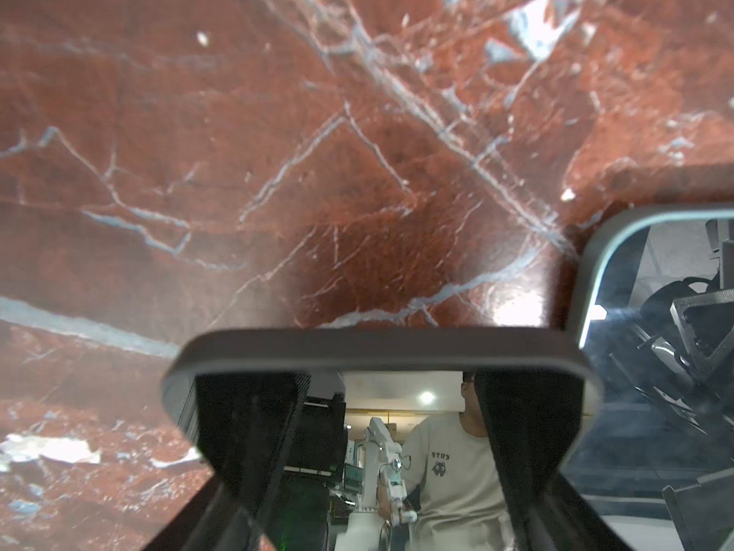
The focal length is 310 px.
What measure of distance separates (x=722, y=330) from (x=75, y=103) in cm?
15.6

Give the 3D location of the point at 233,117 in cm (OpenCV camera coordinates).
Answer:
(-2.8, -3.1, 6.9)

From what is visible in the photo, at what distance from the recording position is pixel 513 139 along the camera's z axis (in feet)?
0.214

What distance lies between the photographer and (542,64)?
0.059 m

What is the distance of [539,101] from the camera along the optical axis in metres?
0.062

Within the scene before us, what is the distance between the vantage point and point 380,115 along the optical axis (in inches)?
2.58

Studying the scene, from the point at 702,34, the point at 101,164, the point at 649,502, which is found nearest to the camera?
the point at 702,34

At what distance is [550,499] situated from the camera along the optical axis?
0.213 ft

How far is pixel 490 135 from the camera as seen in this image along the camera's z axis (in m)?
0.065

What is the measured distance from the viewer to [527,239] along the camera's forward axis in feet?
0.241

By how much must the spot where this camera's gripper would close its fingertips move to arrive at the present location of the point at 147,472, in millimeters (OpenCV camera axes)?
(-85, 15, 24)

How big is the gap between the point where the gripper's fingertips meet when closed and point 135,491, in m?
0.100

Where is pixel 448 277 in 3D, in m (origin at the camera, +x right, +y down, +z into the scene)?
(0.022, 0.001, 0.079)

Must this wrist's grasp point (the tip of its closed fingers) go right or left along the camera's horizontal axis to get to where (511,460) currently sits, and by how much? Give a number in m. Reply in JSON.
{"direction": "right", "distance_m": 0.026}

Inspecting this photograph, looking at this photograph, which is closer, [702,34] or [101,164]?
[702,34]

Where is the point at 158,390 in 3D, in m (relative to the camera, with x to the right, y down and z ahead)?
(-0.064, 0.033, 0.101)

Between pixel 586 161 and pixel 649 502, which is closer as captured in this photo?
pixel 586 161

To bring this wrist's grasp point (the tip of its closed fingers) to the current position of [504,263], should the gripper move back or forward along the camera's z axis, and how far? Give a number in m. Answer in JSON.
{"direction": "back", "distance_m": 0.018}

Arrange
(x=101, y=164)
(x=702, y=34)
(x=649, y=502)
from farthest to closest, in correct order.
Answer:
(x=649, y=502) → (x=101, y=164) → (x=702, y=34)

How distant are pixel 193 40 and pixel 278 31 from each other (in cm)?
1.7

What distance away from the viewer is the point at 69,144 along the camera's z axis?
0.242ft

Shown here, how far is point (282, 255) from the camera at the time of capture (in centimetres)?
8.0

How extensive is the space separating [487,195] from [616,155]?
29 mm

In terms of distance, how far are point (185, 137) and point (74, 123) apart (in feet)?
0.077

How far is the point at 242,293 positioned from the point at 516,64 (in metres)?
0.081

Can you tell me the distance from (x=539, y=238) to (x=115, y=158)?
0.328 ft

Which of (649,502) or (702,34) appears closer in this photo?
(702,34)
